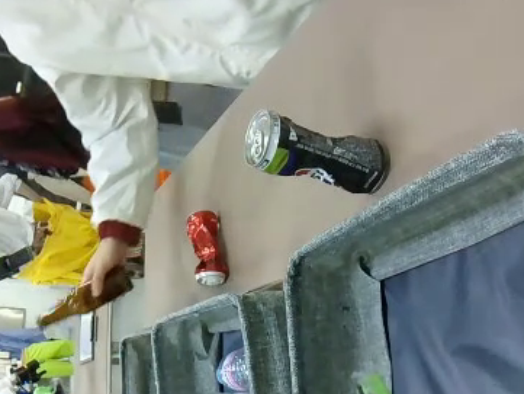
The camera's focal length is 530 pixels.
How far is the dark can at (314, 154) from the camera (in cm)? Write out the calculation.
Real size ~ 14.1 cm
Edge pixels: (245, 135), (386, 174)
Apparent size = sqrt((386 - 245)**2 + (174 - 135)**2) = 146 px
Distance = focal length * real size / apparent size = 530 * 14.1 / 146 = 51.2 cm
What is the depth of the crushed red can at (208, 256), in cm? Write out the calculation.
Real size ~ 12.3 cm
Edge pixels: (201, 212), (214, 285)
Apparent size = sqrt((214 - 201)**2 + (285 - 212)**2) = 74 px
Distance = focal length * real size / apparent size = 530 * 12.3 / 74 = 88.1 cm
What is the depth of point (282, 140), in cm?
44.7
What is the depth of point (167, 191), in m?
1.170
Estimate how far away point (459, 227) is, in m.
0.376
